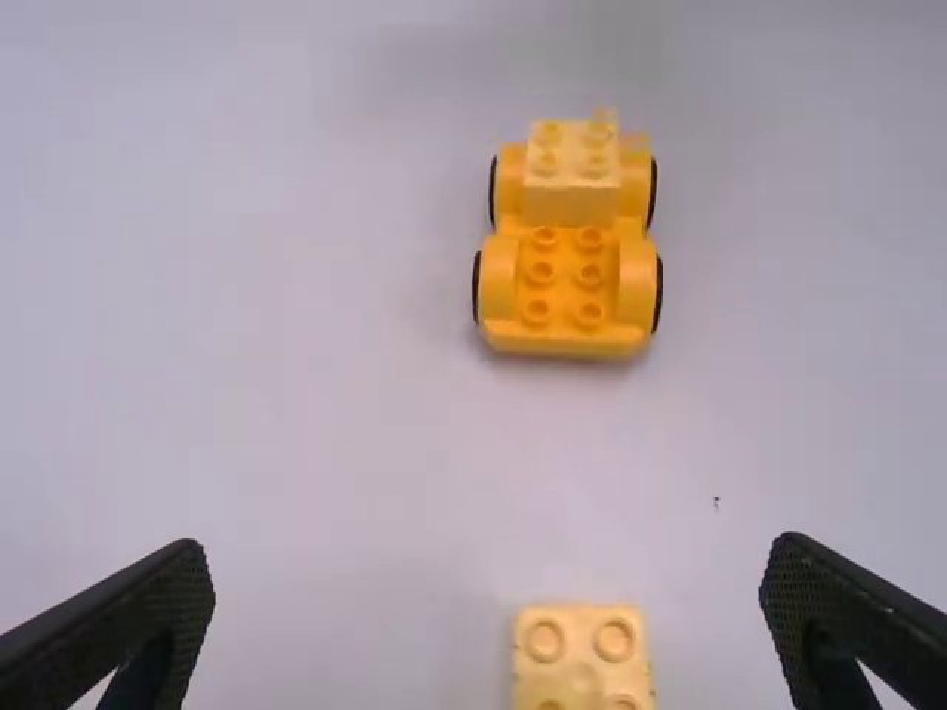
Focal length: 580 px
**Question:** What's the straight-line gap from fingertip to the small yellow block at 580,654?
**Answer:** It's 5.5 centimetres.

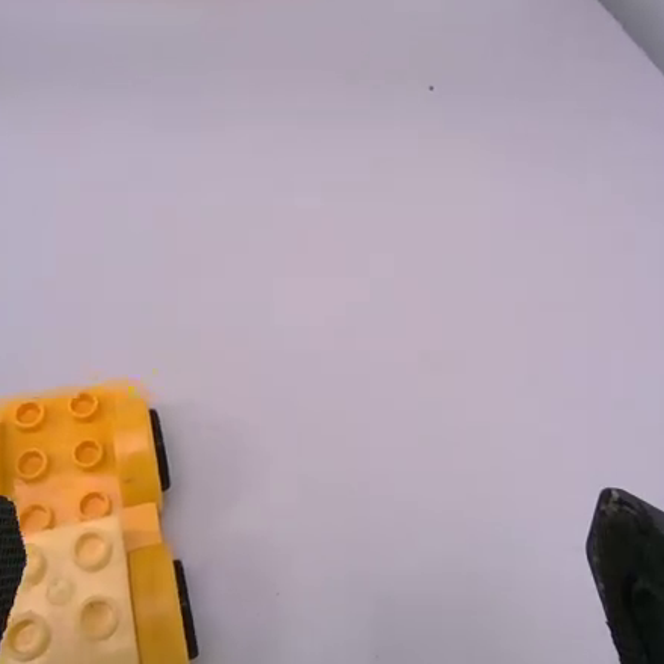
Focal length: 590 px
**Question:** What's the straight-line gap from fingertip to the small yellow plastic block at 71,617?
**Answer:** It's 8.0 centimetres.

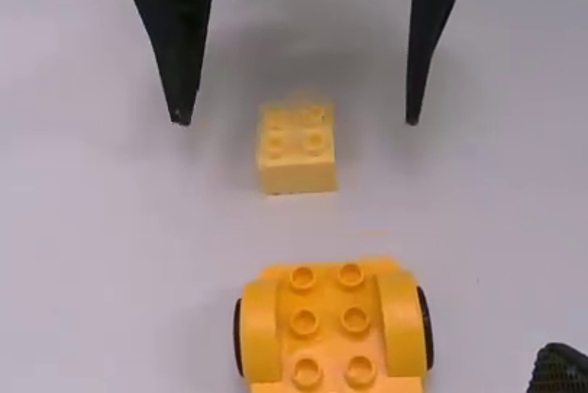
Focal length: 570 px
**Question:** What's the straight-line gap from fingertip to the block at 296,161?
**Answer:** It's 14.1 centimetres.

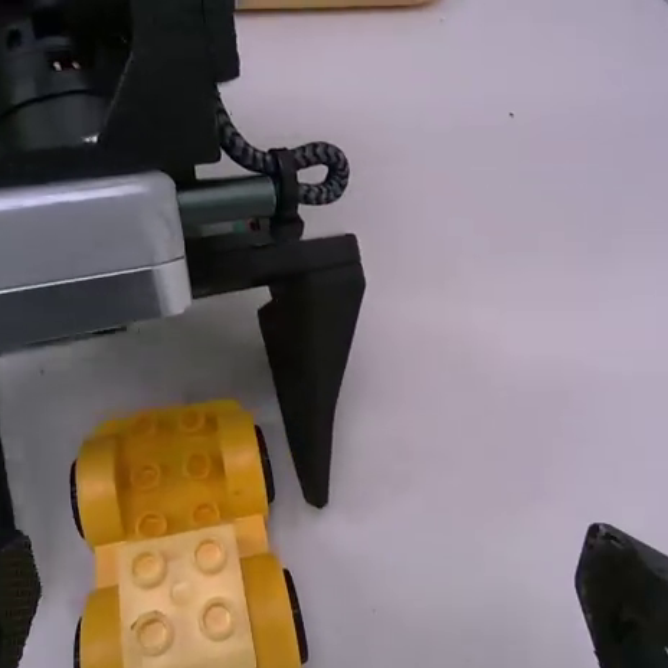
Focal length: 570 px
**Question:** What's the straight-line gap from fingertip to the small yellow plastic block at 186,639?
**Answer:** It's 6.2 centimetres.

